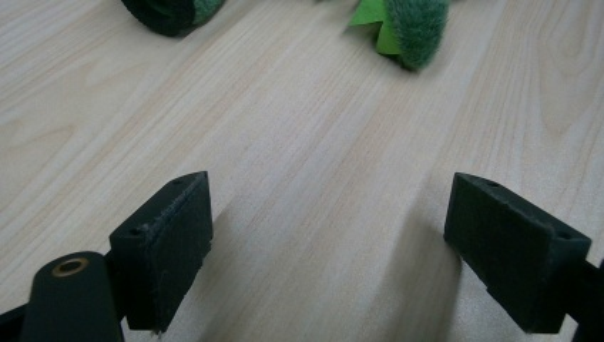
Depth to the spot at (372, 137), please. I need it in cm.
12.3 cm
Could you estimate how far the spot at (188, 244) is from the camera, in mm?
76 mm
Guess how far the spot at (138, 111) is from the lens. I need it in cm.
12.8 cm
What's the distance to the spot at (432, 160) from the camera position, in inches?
4.6 in
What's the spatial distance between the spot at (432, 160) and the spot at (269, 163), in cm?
6.2 cm
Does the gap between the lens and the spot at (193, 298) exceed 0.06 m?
yes
